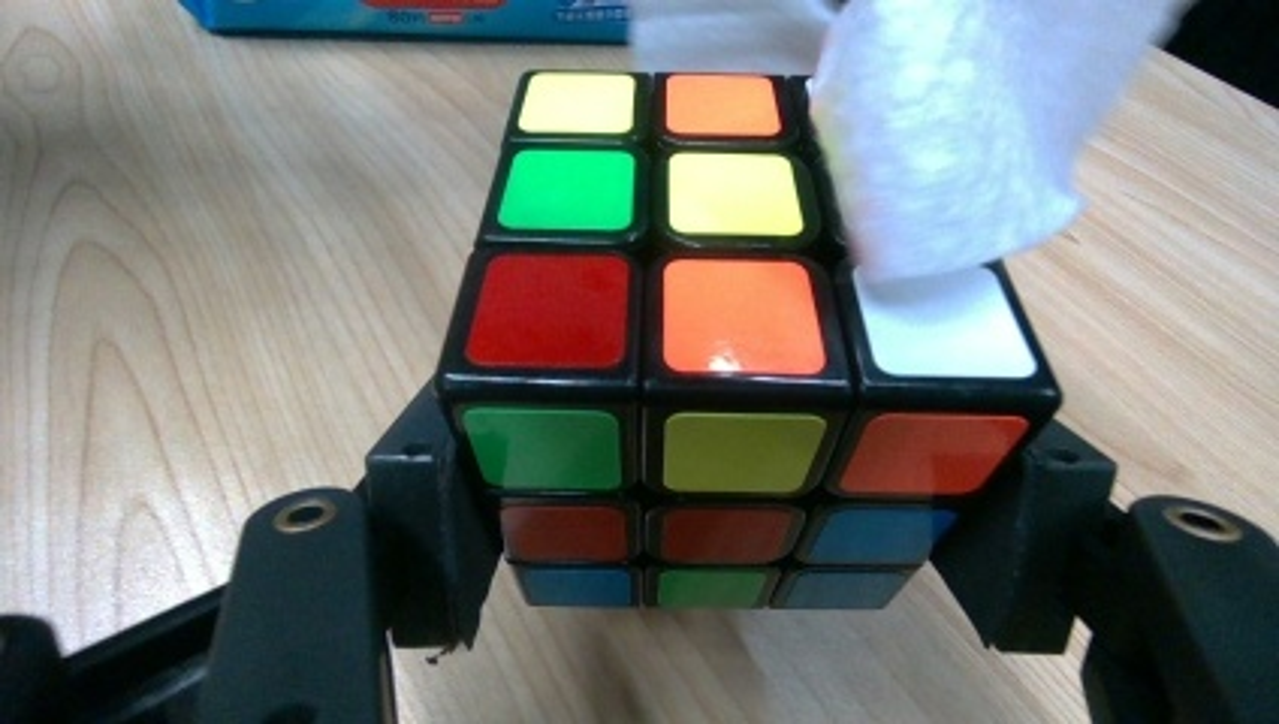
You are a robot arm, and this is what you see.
Prompt: Tell me how wide the scrambled puzzle cube is. Roughly is fine.
Response: 6 centimeters

Prompt: What is the depth value of the scrambled puzzle cube? Roughly is fine.
Response: About 7 centimeters.

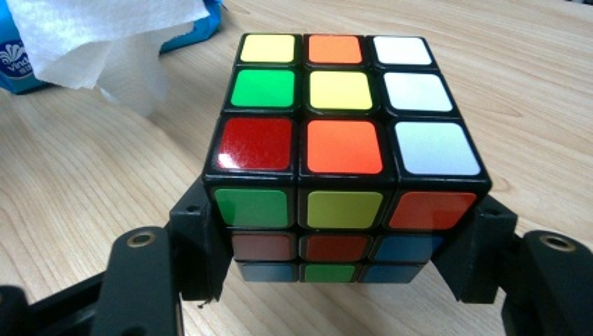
Prompt: Tell me how wide the scrambled colour cube is. Roughly is fine.
Response: 6 centimeters

Prompt: What is the depth value of the scrambled colour cube? Roughly is fine.
Response: About 7 centimeters.

